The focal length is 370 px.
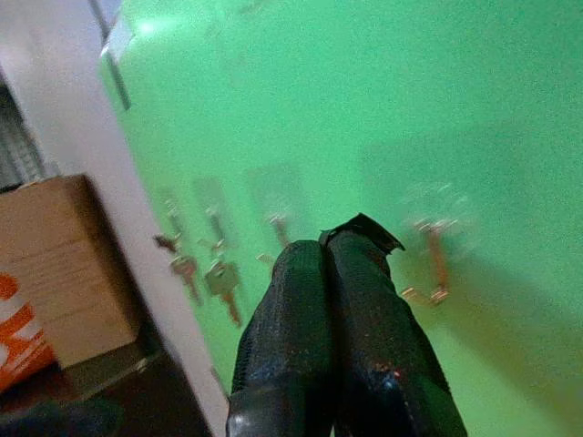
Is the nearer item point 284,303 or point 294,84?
point 284,303

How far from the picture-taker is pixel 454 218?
0.100 meters

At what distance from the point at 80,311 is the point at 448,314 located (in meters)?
0.924

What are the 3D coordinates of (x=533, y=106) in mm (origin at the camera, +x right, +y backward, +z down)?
(49, -75, -22)

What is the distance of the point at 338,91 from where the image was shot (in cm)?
11.7

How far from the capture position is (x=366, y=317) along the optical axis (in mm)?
64

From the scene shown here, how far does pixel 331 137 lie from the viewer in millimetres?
128

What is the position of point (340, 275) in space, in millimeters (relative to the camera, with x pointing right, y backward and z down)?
(10, -76, 13)

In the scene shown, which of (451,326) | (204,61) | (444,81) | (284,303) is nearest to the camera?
(284,303)

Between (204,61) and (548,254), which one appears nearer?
(548,254)

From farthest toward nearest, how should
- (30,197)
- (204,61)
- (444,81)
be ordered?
(30,197) > (204,61) > (444,81)

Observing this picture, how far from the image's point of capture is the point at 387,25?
3.71 inches

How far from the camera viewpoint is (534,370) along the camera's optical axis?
97mm

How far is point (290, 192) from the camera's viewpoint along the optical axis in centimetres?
16.3

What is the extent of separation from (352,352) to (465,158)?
0.058m

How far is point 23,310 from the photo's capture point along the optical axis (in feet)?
2.743

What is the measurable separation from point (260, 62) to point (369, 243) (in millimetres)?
90

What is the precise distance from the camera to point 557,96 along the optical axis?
0.232ft

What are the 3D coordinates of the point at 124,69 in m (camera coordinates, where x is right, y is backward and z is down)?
(-0.142, -0.312, -0.123)

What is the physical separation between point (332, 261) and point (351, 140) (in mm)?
51

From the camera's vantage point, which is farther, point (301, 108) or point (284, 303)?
point (301, 108)

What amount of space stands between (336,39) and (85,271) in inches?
34.83

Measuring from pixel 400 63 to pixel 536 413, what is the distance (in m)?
0.102
